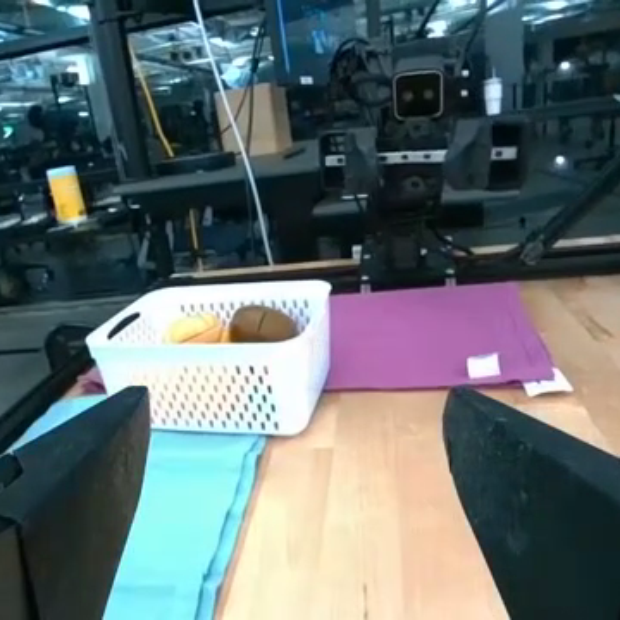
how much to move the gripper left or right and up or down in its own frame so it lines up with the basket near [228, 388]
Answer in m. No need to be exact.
left by 0.03, then down by 0.14
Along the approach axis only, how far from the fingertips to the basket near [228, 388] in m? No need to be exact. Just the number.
0.29
